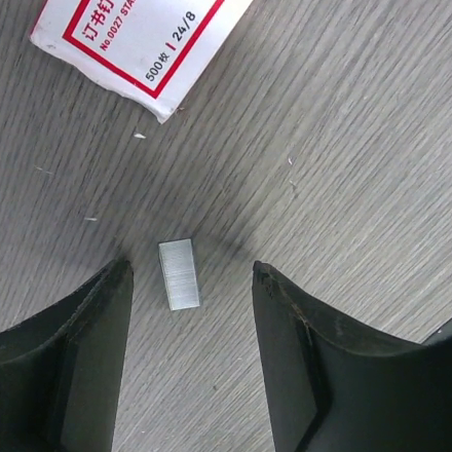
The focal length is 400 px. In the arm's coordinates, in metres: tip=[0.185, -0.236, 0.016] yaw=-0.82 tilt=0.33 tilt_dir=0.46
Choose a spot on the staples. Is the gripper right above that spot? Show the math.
Staples: pixel (181, 272)
Going straight down, the gripper lands at: (189, 261)
Gap right in the image ≈ -0.003 m
Gap up in the image ≈ -0.005 m
Image right, in the arm's axes = (cos(yaw), sin(yaw)) = (cos(-0.82), sin(-0.82)) = (0.682, -0.731)
Image up, in the arm's axes = (-sin(yaw), cos(yaw)) = (0.731, 0.682)
Move = gap right × image right + gap up × image up = -0.003 × (0.682, -0.731) + (-0.005) × (0.731, 0.682) = (-0.006, -0.001) m
Target = tip + move = (0.185, -0.236) + (-0.006, -0.001) = (0.179, -0.237) m
Distance to move = √((-0.006)² + (-0.001)²) = 0.006 m
Lined up (within 0.02 m)? 0.006 < 0.02, so yes
